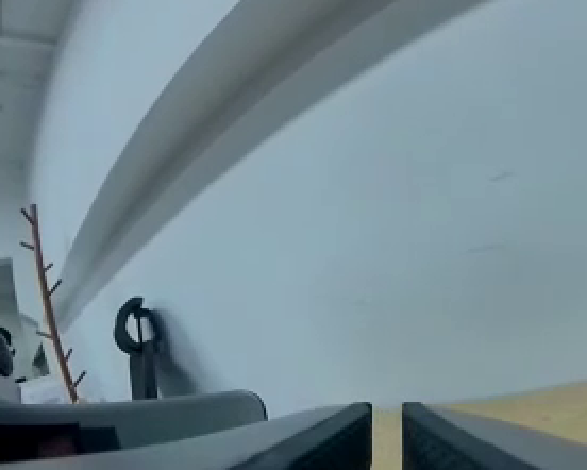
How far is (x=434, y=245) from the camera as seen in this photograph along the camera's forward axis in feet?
1.51

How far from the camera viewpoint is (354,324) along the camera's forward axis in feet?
1.88

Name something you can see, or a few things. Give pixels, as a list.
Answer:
- bare branching coat stand (45, 292)

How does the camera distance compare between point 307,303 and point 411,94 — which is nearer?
point 411,94

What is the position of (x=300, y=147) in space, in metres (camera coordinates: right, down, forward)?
(0.011, -0.177, 0.650)

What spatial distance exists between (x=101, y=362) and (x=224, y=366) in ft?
4.83

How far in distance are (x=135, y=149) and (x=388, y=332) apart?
81.2 centimetres

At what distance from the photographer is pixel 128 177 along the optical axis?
3.359ft

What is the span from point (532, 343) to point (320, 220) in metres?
0.43

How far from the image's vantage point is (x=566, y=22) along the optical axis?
302 millimetres

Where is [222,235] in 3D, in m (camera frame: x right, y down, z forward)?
(-0.183, 0.000, 0.845)

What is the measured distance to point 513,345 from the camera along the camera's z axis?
1.224 feet

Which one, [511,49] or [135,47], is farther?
[135,47]

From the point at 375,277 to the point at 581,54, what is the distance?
0.48m

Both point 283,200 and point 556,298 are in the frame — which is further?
point 283,200

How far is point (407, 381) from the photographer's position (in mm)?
498

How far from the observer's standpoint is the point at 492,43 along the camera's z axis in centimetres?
38.3

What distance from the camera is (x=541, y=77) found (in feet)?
1.11
